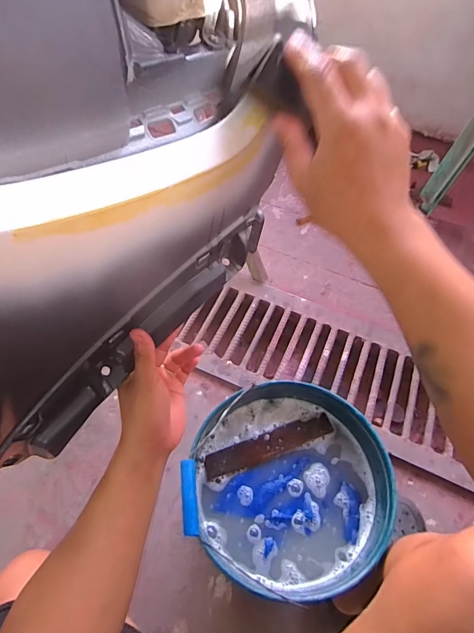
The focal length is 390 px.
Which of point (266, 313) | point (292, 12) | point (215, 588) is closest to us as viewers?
point (292, 12)

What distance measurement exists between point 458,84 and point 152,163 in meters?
1.678

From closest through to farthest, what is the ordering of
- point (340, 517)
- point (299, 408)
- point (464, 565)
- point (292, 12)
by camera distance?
point (292, 12) < point (464, 565) < point (340, 517) < point (299, 408)

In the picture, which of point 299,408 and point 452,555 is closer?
point 452,555

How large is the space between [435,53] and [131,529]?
5.908 feet

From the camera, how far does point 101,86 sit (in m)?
0.259

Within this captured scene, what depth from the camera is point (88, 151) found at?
0.274 m

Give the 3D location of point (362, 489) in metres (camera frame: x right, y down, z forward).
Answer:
(0.203, 0.279, 0.630)

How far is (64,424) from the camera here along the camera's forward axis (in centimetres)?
42.9

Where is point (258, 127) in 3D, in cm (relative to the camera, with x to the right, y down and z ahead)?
(1.8, -16.9, 34.8)

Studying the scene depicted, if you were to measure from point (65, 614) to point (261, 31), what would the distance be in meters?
0.541

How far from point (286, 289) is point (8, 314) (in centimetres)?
92.6

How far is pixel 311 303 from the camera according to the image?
3.668 ft

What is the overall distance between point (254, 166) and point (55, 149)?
19.9 cm

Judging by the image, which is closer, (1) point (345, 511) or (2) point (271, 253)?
(1) point (345, 511)

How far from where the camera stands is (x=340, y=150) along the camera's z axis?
0.295 meters

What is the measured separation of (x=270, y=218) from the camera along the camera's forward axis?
4.255ft

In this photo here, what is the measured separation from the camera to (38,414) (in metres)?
0.403

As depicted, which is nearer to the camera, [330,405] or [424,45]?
[330,405]

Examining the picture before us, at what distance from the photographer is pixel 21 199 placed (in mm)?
242

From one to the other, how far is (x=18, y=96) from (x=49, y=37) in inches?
1.57

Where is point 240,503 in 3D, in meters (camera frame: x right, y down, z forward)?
(0.005, 0.301, 0.620)

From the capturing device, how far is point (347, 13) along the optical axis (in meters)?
1.468
